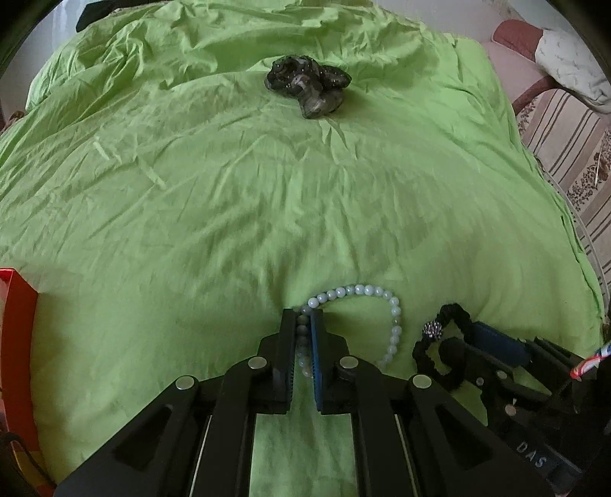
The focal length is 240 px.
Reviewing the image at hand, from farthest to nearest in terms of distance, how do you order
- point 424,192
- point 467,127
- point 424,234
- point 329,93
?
1. point 467,127
2. point 329,93
3. point 424,192
4. point 424,234

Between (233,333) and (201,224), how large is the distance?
0.07 m

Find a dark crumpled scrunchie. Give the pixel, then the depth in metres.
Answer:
[306, 86], 0.197 metres

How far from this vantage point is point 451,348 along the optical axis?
108mm

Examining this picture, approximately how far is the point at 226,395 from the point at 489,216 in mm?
279

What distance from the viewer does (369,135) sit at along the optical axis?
0.726 ft

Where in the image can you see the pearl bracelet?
[386, 302]

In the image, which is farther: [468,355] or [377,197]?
[377,197]

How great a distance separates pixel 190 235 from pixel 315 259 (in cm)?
7.2

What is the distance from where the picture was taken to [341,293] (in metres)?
0.12

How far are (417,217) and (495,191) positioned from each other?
185mm

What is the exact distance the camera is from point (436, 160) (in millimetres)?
230

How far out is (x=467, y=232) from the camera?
17.5 cm

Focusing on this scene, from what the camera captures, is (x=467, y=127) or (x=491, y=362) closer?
(x=491, y=362)

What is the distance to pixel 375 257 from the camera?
140 mm

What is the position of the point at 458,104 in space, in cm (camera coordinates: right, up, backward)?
(25.5, 24.8, -26.5)

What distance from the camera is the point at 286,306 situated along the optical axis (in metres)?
0.11

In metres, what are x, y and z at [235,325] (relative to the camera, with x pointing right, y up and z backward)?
(-0.031, -0.033, -0.102)

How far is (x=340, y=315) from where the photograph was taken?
11.6cm
